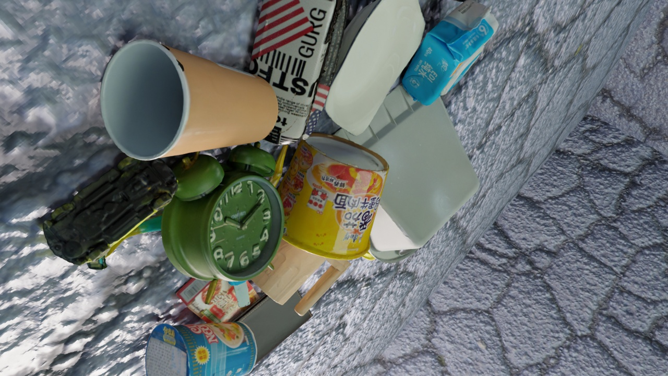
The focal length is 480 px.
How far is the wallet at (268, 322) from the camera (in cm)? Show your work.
Endpoints: (255, 361), (311, 314)
Physical size ≈ 10.7 cm
Apparent size = √((311 − 255)² + (361 − 314)²) = 73 px
Distance from the camera = focal length × physical size ÷ apparent size = 480 × 10.7 ÷ 73 = 70.4 cm
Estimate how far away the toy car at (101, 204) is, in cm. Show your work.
Endpoints: (52, 252), (167, 164)
Physical size ≈ 11.4 cm
Apparent size = √((167 − 52)² + (252 − 164)²) = 145 px
Distance from the camera = focal length × physical size ÷ apparent size = 480 × 11.4 ÷ 145 = 37.7 cm
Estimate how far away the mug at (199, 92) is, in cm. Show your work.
Endpoints: (102, 76), (270, 132)
Physical size ≈ 13.5 cm
Apparent size = √((270 − 102)² + (132 − 76)²) = 177 px
Distance from the camera = focal length × physical size ÷ apparent size = 480 × 13.5 ÷ 177 = 36.6 cm
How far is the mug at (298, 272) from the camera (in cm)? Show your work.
Endpoints: (342, 260), (298, 315)
Physical size ≈ 9.6 cm
Apparent size = √((342 − 298)² + (315 − 260)²) = 70 px
Distance from the camera = focal length × physical size ÷ apparent size = 480 × 9.6 ÷ 70 = 65.8 cm
